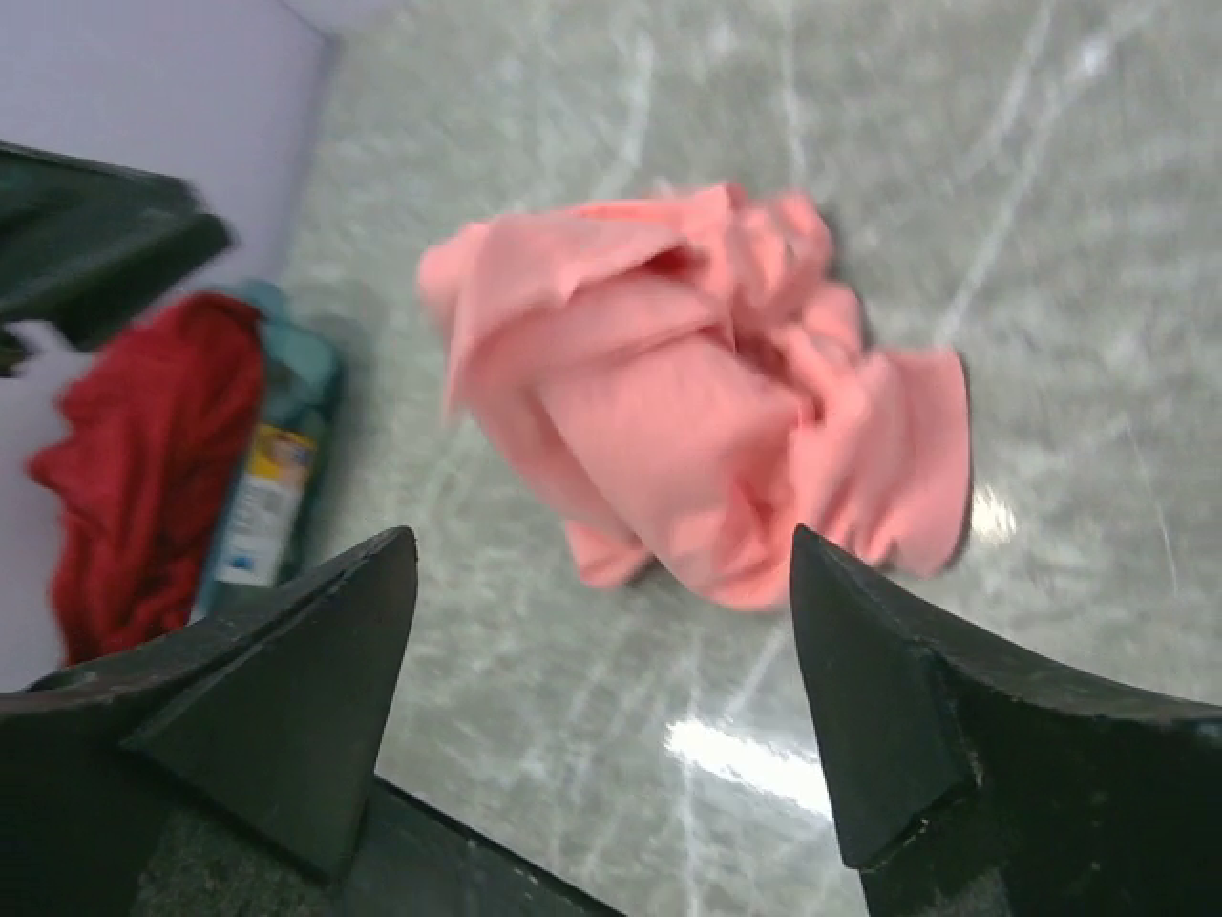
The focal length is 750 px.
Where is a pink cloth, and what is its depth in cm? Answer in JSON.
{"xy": [659, 362], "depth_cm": 33.2}
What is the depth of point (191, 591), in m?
0.561
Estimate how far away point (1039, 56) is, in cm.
34.6
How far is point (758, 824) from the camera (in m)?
0.348
